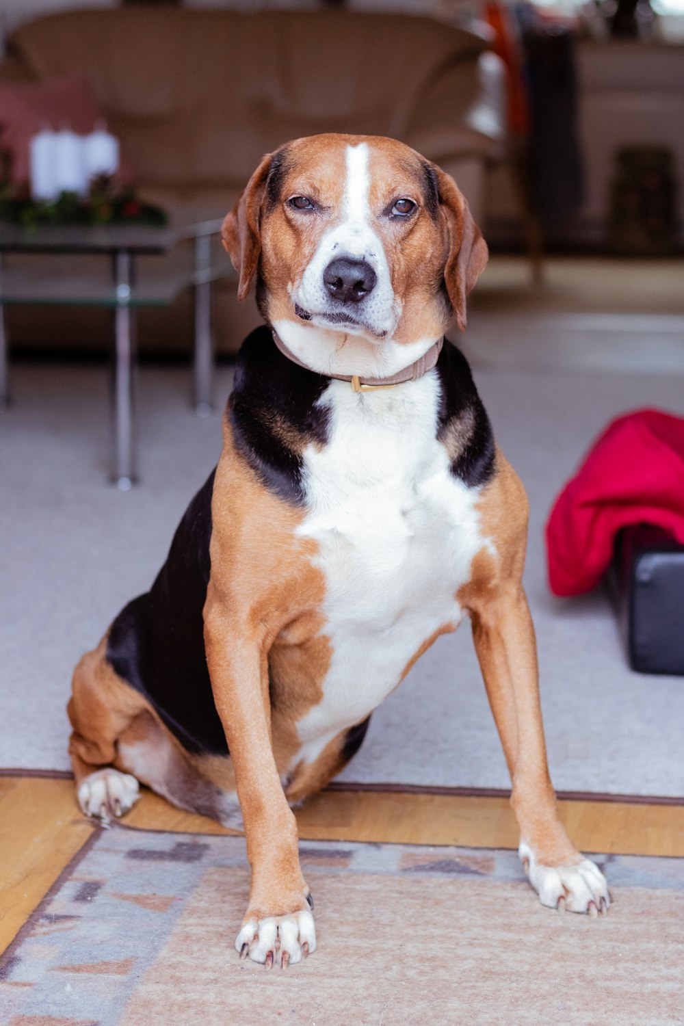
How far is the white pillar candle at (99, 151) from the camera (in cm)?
446.5
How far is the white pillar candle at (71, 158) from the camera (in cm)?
439.5
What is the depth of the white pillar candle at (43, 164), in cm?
439.5
